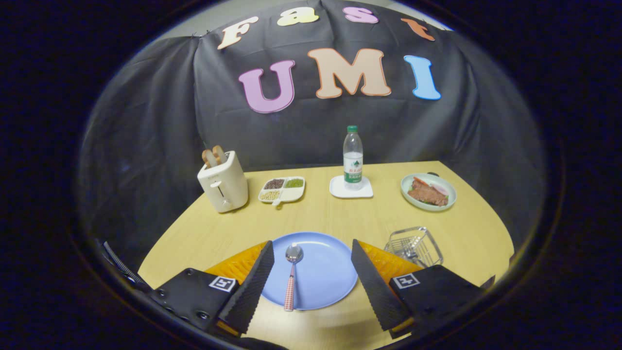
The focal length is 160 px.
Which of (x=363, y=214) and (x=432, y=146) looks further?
(x=432, y=146)

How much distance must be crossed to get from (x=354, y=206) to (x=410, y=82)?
689 millimetres

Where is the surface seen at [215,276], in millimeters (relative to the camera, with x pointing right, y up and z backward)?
(-58, -63, -62)

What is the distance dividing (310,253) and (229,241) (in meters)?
0.228

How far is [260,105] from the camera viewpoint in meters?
0.650

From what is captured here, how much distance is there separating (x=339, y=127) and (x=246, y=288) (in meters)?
0.714

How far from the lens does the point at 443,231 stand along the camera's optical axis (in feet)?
0.919

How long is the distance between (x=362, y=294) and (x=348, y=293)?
26 millimetres

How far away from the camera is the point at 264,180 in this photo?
661 millimetres

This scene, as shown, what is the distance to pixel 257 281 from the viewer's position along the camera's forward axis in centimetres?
8.2

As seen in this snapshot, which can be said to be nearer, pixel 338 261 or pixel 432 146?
pixel 338 261

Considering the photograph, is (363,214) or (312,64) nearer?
(363,214)

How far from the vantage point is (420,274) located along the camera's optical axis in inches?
2.37

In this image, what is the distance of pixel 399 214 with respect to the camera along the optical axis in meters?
0.375

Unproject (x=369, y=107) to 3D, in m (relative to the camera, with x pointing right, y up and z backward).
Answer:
(0.241, 0.373, -0.598)

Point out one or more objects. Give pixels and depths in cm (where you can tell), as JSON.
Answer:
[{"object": "toaster", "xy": [223, 182], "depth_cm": 42.1}, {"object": "wire cutlery holder", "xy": [413, 246]}, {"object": "spoon", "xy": [291, 277], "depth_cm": 24.4}, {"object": "blue plate", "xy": [330, 272], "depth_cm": 25.3}, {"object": "water bottle", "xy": [352, 158]}]

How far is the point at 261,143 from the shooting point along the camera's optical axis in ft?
2.478

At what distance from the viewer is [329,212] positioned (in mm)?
429
